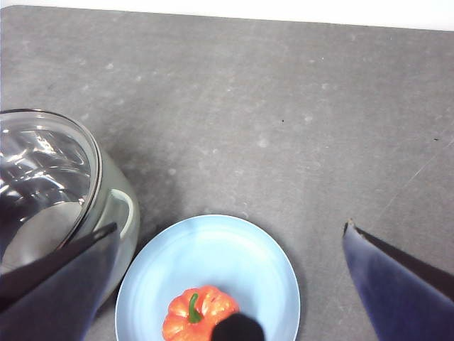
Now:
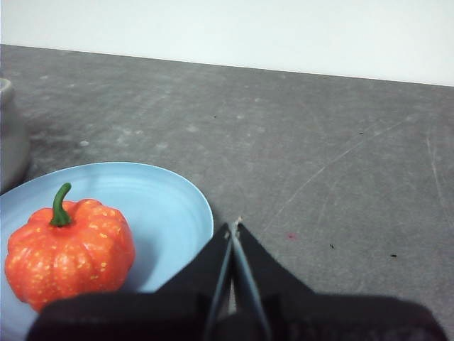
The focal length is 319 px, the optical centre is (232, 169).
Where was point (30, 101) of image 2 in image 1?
[109, 109]
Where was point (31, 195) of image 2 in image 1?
[152, 251]
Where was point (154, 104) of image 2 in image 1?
[221, 105]
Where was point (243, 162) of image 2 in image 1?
[315, 192]
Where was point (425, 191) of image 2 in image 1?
out of view
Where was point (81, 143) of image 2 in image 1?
[169, 171]
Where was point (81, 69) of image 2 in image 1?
[140, 47]
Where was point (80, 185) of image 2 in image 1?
[184, 234]
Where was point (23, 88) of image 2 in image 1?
[97, 88]
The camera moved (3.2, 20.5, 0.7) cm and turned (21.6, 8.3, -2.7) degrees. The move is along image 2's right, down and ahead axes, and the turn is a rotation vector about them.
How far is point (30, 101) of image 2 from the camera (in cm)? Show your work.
Match in image 1: (109, 109)
Lens distortion: small
With the camera's turn undone = (109, 109) rotated by (-21.6, -8.3, 2.7) degrees = (53, 224)
Disparity in y = 224 − 101 = 123 px
Pixels from centre = 224 − 169 = 55 px
Depth = (focal length × move down − pixels from centre × move ahead) ÷ disparity = (319 × 20.5 − 55 × 0.7) ÷ 123 = (6539.5 − 38.5) ÷ 123 = 6501 ÷ 123 = 52.9 cm
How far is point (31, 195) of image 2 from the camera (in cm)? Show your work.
Match in image 1: (152, 251)
Lens distortion: small
With the camera's turn undone = (152, 251) rotated by (-21.6, -8.3, 2.7) degrees = (70, 404)
Disparity in y = 404 − 195 = 209 px
Pixels from centre = 404 − 169 = 235 px
Depth = (focal length × move down − pixels from centre × move ahead) ÷ disparity = (319 × 20.5 − 235 × 0.7) ÷ 209 = (6539.5 − 164.5) ÷ 209 = 6375 ÷ 209 = 30.5 cm
